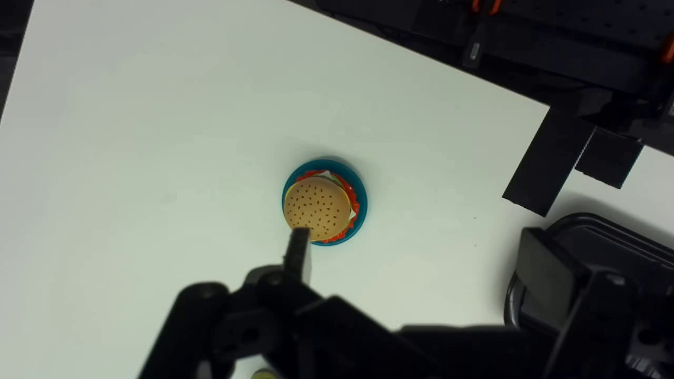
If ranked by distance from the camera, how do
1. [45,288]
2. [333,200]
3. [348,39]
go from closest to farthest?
[333,200]
[348,39]
[45,288]

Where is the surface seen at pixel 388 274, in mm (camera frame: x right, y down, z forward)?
(59, 98, 450)

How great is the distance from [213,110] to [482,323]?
39.7 cm

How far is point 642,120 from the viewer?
0.413 meters

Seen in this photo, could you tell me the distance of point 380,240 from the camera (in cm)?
44.6

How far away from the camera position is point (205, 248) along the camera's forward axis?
480mm

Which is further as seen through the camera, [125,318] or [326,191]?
[125,318]

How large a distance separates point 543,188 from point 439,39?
0.196m

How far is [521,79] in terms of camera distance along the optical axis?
0.430 m

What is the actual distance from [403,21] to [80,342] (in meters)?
0.582

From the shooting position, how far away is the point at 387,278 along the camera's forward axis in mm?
450

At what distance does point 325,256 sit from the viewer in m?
0.458

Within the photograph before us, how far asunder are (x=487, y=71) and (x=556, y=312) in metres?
0.360

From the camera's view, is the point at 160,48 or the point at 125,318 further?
the point at 125,318

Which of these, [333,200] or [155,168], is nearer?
[333,200]

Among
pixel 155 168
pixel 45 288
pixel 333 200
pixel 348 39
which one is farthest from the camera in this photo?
pixel 45 288

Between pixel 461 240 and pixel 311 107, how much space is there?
0.741 ft

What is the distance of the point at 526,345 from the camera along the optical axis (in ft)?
0.298

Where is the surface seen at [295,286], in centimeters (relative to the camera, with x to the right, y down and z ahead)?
(-1.2, 2.8, 11.2)

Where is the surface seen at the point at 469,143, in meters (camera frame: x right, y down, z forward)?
(0.142, -0.051, 0.419)

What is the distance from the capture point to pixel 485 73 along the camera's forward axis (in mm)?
431

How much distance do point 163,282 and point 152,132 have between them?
19.0 centimetres

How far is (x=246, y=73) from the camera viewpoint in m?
0.447
